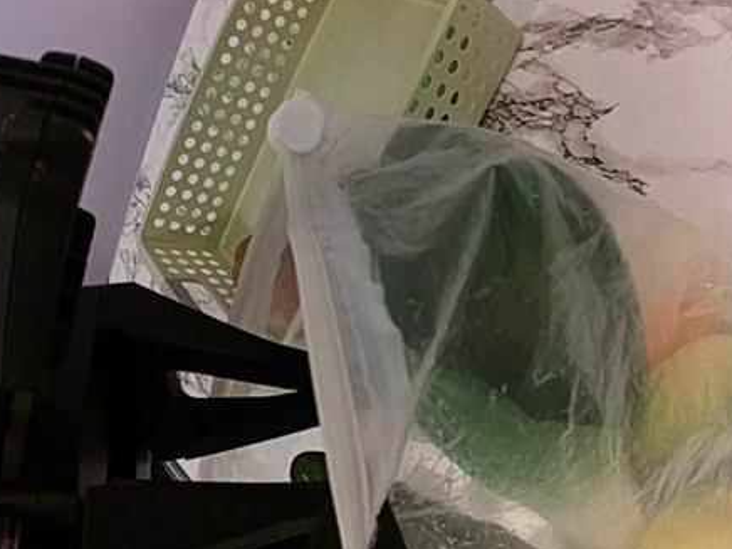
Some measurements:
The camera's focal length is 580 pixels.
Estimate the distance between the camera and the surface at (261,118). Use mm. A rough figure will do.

474 mm

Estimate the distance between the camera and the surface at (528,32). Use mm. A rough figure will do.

334 mm

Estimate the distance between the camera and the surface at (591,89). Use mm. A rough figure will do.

306 mm

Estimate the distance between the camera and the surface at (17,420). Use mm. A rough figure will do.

116 mm

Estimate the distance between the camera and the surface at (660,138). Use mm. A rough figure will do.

279 mm

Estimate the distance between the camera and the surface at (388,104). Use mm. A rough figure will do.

400 mm

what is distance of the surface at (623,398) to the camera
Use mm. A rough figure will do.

235 mm

